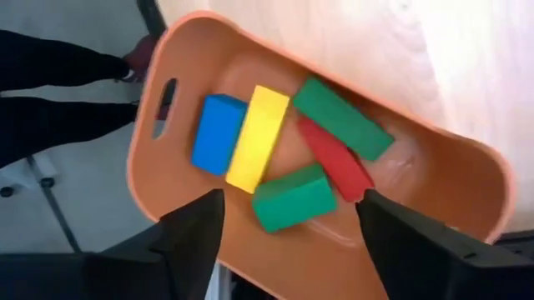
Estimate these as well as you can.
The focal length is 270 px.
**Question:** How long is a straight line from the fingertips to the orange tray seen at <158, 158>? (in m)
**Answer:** 0.136 m

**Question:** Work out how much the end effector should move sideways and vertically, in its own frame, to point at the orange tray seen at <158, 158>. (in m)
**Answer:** 0.095 m to the left / 0.021 m down

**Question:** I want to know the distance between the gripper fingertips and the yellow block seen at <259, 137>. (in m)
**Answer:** 0.115 m

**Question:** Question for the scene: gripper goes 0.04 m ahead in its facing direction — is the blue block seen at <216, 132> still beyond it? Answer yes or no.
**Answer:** yes

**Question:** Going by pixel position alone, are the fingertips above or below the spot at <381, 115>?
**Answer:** below

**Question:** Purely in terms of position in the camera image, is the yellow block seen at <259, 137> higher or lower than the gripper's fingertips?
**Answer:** higher

